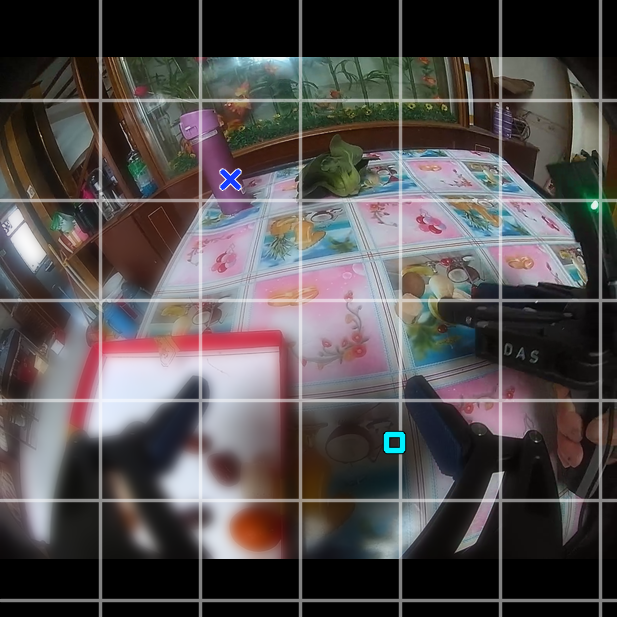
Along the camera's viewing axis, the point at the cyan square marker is 140 mm out.
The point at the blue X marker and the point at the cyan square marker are 453 mm apart.
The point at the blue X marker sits 371 mm from the camera.
